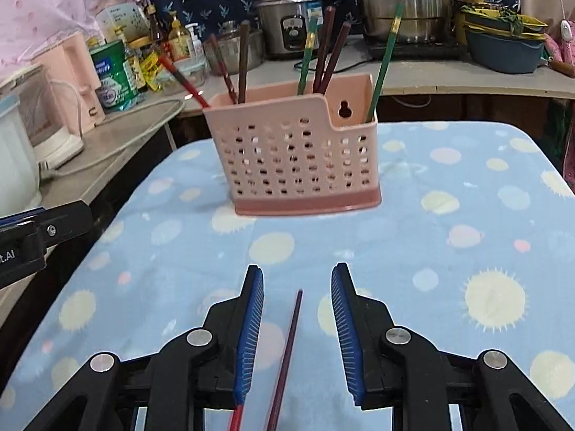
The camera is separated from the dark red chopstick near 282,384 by 224 millimeters.
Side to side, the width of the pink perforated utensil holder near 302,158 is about 179 millimeters.
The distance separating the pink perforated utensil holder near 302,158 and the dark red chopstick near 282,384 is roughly 225 millimeters.
